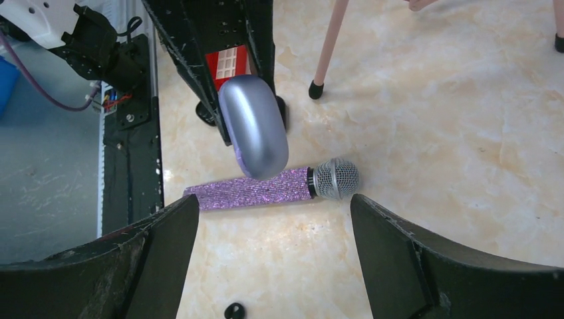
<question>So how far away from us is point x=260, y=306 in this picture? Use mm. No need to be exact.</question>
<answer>362 mm</answer>
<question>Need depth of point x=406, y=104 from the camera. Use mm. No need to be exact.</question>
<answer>372 mm</answer>
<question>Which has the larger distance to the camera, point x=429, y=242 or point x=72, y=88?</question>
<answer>point x=72, y=88</answer>
